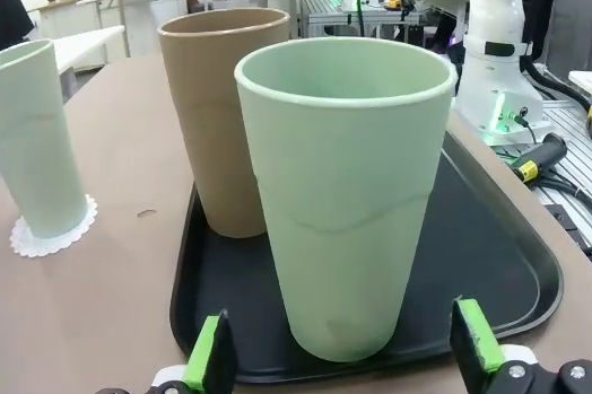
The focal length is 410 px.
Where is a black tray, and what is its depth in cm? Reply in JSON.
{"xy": [480, 251], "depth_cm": 29.0}
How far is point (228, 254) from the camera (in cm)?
28.2
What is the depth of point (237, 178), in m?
0.264
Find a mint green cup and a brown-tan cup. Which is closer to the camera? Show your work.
Mint green cup: at (345, 113), depth ≈ 12.0 cm
Brown-tan cup: at (205, 45), depth ≈ 20.6 cm
Depths: 12.0 < 20.6
Closer: mint green cup
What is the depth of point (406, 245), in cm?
17.0
